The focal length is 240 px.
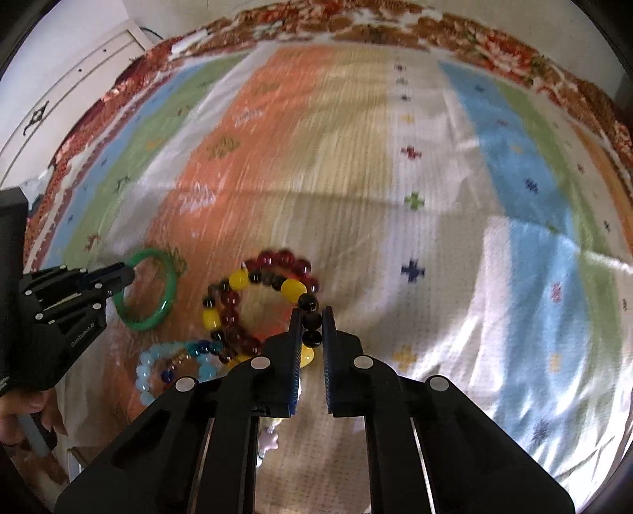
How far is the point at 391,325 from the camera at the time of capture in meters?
0.14

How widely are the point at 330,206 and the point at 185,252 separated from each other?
12.3cm

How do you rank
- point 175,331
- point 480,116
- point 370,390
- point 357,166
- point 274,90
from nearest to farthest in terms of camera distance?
point 370,390 < point 175,331 < point 357,166 < point 480,116 < point 274,90

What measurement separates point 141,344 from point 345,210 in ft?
0.64

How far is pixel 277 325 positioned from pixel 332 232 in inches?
2.89

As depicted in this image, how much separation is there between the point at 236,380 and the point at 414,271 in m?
0.13

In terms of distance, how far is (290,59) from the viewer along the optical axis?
0.32 meters

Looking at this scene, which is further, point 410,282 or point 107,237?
point 107,237

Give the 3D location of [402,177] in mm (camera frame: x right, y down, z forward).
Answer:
(71, -67, 184)

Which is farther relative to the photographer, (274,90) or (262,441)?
(274,90)

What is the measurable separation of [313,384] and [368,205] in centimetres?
13.0

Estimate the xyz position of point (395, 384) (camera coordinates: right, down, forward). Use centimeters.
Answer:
(2.3, 3.7, 6.2)

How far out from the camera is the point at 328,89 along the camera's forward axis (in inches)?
10.26

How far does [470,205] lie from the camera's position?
0.17 metres

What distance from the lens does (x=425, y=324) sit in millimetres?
136

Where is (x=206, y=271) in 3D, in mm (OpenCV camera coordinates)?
(-83, 9, 172)

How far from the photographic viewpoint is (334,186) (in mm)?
188

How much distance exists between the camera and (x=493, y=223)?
156 mm

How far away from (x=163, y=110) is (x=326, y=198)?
1.225ft

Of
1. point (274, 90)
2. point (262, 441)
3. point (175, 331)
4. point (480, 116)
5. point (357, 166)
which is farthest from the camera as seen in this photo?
point (274, 90)

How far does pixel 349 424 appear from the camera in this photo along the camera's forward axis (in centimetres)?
11.8

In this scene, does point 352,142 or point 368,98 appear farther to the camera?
point 368,98

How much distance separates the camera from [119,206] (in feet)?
0.70
